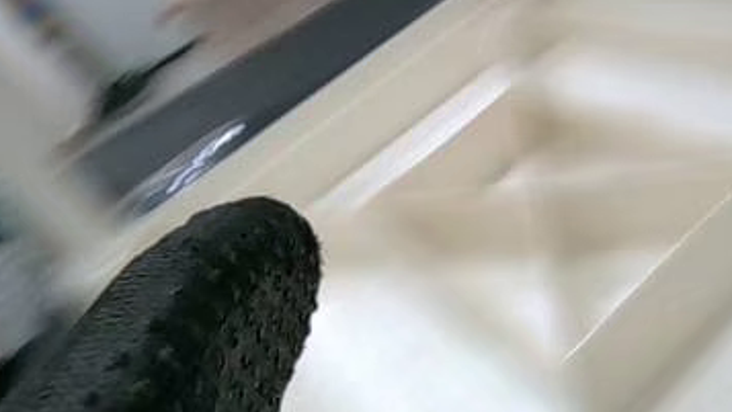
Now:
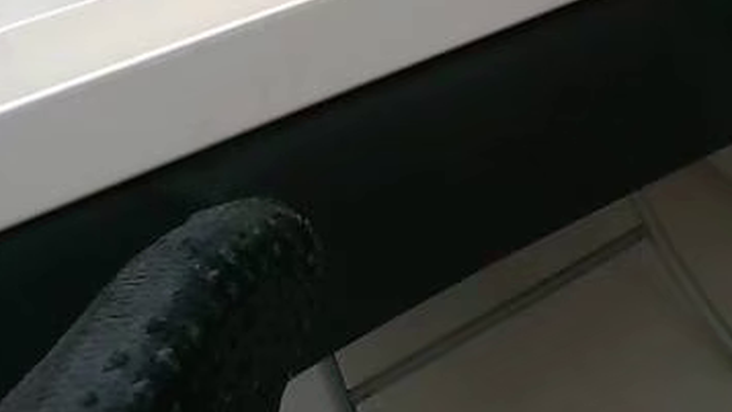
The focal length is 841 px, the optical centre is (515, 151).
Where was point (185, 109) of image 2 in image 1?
out of view
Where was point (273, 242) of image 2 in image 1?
on the gripper
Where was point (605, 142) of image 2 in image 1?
out of view
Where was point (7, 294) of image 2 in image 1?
out of view
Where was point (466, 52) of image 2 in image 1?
out of view
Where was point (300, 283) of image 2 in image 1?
on the gripper
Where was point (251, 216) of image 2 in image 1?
on the gripper
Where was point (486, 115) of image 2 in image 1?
out of view
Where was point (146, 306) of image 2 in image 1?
on the gripper
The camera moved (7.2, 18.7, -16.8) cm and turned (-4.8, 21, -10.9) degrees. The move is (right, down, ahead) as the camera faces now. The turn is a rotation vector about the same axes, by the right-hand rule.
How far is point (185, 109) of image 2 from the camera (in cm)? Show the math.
Same point in image 1: out of view, so can't triangulate
Depth ≈ 23.9 cm
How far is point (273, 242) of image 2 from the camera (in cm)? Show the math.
Same point in image 1: it moves with the camera, so can't triangulate
Depth ≈ 8.9 cm
